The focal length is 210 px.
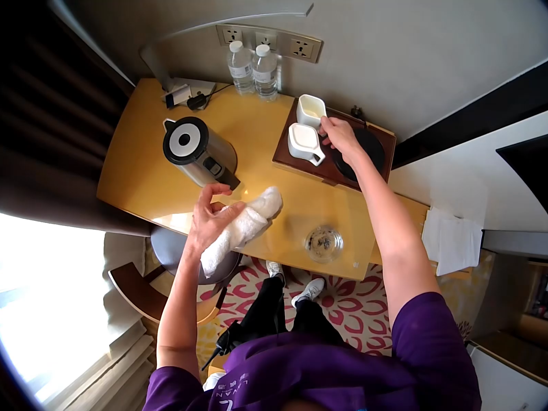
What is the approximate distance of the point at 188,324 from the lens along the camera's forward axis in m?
0.343

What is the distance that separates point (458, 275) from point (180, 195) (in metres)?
2.137

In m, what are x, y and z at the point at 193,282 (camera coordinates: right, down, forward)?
(-0.156, 0.146, 0.365)

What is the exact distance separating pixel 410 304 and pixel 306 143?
0.397 m

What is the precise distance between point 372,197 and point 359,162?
0.078 metres

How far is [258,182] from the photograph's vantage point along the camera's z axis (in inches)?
22.92

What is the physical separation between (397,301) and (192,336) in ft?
1.276

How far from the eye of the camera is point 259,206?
0.419 meters

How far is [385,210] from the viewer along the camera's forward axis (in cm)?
33.0

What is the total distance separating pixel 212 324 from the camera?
1.307m

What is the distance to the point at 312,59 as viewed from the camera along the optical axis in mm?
411

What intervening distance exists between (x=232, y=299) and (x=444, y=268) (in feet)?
4.618

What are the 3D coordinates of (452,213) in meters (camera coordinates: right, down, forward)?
(1.085, 0.048, 0.940)

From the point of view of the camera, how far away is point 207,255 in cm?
36.6

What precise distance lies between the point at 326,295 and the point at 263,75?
1.320 meters

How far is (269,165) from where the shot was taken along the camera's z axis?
59.1 cm

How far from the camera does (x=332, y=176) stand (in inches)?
22.52

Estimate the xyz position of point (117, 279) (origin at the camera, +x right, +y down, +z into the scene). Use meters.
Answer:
(-0.592, 0.269, 0.586)
